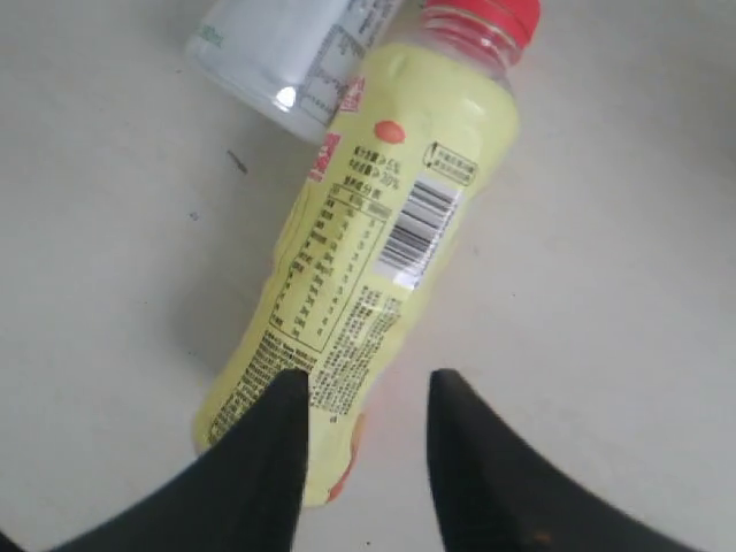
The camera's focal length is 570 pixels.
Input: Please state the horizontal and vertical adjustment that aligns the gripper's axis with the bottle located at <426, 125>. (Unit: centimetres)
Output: Right 1.9 cm and up 4.8 cm.
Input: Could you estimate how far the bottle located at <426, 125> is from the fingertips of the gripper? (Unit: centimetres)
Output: Approx. 10.3 cm.
